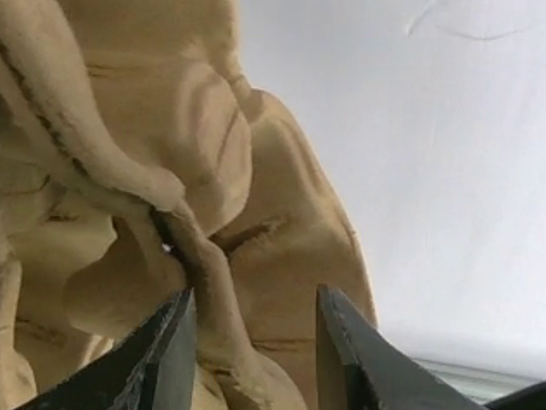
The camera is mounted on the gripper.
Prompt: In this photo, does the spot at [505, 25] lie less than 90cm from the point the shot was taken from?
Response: yep

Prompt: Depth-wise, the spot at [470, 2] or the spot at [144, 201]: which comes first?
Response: spot at [144, 201]

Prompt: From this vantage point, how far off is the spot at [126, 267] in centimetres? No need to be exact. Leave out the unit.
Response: 17

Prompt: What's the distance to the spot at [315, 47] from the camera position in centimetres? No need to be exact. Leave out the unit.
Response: 57

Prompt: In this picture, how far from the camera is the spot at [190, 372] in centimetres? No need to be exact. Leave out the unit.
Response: 13

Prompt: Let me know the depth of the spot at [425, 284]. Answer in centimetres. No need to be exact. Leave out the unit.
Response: 71

